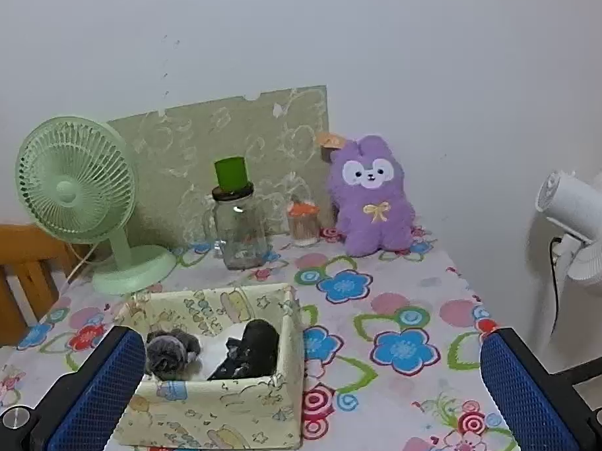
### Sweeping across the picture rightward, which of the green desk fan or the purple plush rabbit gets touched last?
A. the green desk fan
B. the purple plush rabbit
B

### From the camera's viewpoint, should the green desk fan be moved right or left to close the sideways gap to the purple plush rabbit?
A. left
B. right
B

